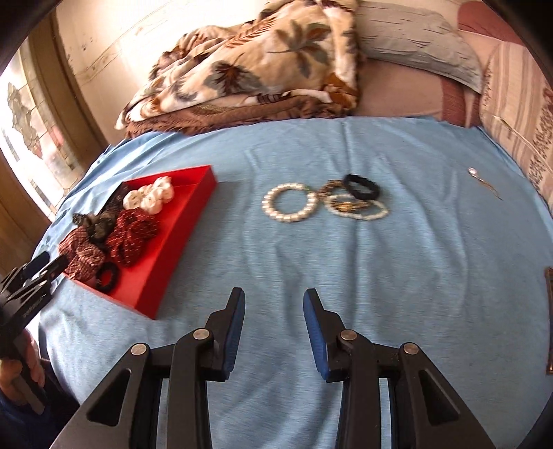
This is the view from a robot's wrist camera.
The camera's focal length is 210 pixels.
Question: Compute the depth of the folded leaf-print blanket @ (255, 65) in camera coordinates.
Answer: Around 35.7 centimeters

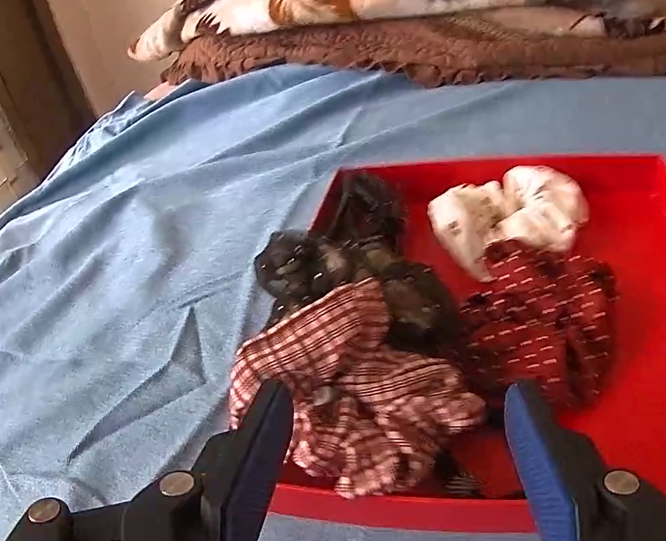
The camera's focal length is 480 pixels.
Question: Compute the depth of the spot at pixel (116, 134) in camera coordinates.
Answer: Around 61.7 centimeters

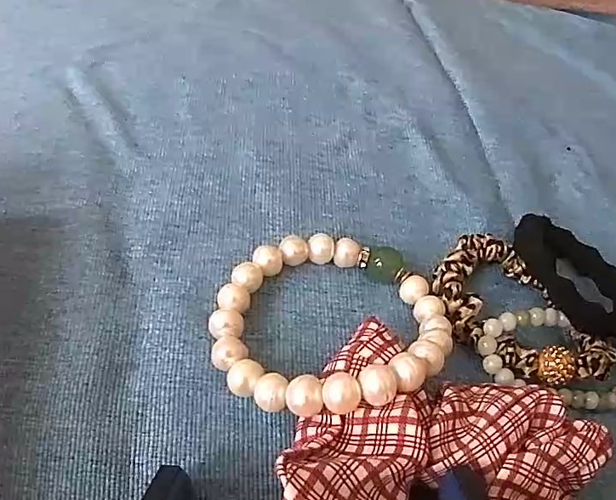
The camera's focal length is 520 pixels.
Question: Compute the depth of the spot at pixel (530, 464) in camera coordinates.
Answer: Around 10.6 centimeters

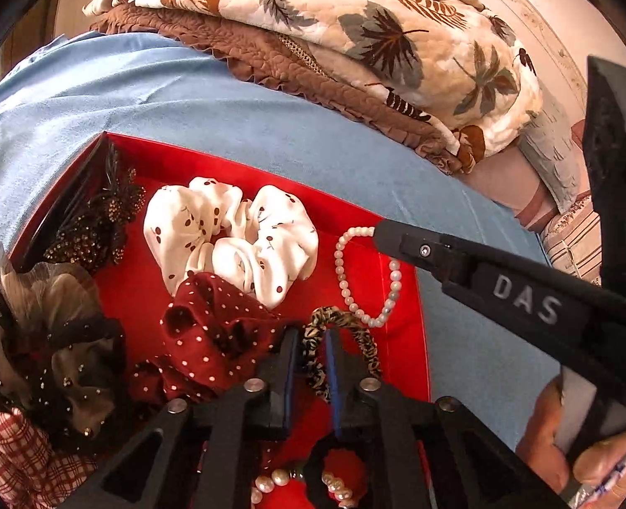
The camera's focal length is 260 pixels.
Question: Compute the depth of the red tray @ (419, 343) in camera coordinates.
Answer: Around 13.7 centimeters

